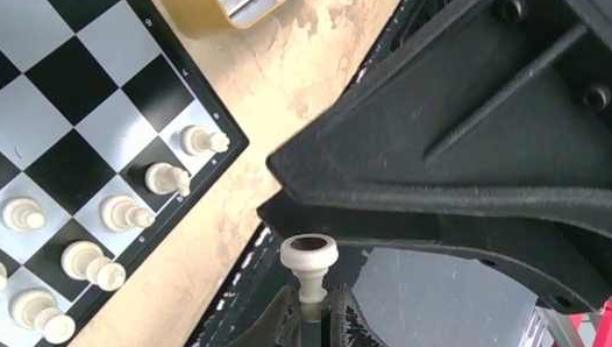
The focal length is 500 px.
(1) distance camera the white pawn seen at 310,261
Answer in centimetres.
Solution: 13 centimeters
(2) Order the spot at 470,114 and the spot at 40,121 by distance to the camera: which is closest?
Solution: the spot at 470,114
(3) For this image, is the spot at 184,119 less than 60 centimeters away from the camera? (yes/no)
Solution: yes
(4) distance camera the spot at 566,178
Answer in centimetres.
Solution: 11 centimeters
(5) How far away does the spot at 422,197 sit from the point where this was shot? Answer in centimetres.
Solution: 11 centimeters
